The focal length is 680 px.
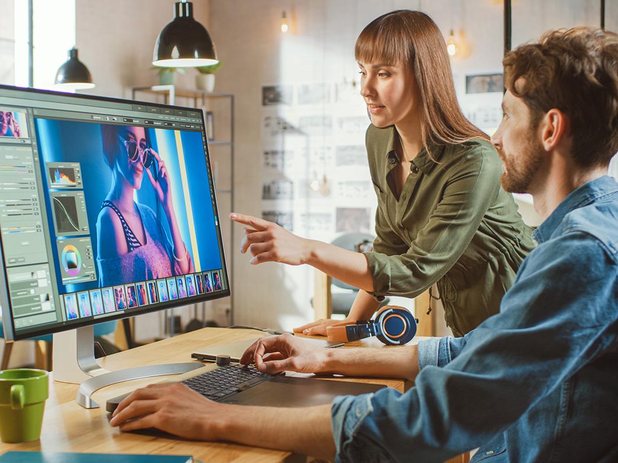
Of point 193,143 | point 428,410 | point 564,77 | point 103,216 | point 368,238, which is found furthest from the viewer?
point 368,238

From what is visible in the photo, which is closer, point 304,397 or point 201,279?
point 304,397

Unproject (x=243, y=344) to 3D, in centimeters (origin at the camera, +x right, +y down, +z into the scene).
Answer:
(-14, 25, 148)

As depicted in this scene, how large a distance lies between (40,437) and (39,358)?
10.3ft

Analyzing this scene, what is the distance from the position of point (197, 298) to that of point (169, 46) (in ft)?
8.60

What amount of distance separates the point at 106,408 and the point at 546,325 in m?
0.68

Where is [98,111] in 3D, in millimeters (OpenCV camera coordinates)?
(-371, -211, 1191)

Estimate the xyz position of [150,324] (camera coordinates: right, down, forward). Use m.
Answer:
(-1.23, 0.72, 5.26)

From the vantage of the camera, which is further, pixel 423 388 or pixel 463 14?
pixel 463 14

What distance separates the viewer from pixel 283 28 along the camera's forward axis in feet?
18.0

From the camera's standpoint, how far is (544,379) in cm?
78

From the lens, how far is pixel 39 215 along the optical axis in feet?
3.43

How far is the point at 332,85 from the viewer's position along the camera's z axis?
5375 millimetres

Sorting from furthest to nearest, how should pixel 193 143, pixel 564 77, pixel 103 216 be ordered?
pixel 193 143
pixel 103 216
pixel 564 77

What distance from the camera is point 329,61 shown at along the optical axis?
538 cm

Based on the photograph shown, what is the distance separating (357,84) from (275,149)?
0.89 metres

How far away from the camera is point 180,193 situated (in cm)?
134

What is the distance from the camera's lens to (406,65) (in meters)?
1.68

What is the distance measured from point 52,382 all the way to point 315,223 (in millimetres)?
4273

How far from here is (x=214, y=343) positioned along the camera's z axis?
5.19 ft

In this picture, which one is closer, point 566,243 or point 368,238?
point 566,243

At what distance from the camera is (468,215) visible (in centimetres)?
156

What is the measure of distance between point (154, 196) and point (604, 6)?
3.97 metres
